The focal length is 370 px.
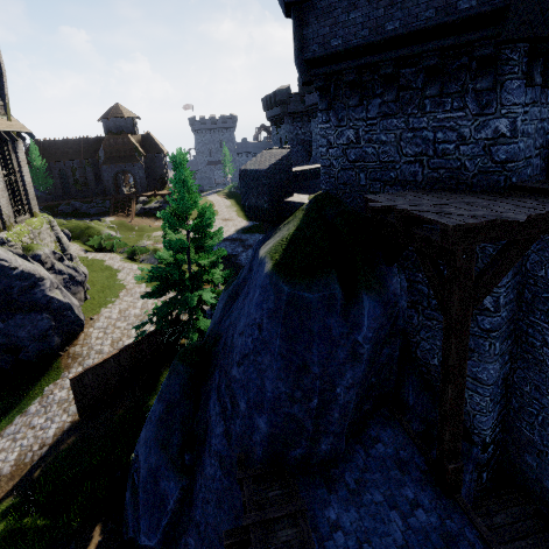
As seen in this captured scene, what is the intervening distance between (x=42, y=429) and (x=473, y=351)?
17386 millimetres

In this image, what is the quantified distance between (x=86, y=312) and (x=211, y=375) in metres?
15.0

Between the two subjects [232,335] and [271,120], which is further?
[271,120]

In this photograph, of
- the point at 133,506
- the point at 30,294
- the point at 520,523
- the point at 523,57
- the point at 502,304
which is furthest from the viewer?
the point at 30,294

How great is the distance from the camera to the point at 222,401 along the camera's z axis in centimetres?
960

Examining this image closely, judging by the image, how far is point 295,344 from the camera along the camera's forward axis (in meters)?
7.80

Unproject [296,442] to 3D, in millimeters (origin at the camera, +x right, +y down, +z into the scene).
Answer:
(440, 3299, 7814)

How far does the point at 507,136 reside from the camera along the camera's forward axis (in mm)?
6908

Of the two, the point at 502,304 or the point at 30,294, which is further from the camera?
the point at 30,294

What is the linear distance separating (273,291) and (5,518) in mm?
13897

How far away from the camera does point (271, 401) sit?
8077mm

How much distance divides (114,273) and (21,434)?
14.3m

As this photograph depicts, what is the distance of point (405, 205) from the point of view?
6626 millimetres

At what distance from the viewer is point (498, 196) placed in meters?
6.94

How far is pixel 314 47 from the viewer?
8.84 meters

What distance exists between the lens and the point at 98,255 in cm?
3351

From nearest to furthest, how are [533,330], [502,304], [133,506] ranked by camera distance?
[502,304] < [533,330] < [133,506]

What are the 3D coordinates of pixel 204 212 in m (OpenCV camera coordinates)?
(-3.47, -3.12, 18.27)

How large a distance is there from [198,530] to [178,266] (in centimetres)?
1106

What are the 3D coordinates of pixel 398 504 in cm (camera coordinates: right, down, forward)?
(222, 408, 715)

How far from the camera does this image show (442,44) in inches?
267

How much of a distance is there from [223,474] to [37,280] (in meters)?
14.7

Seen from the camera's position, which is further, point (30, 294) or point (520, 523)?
point (30, 294)
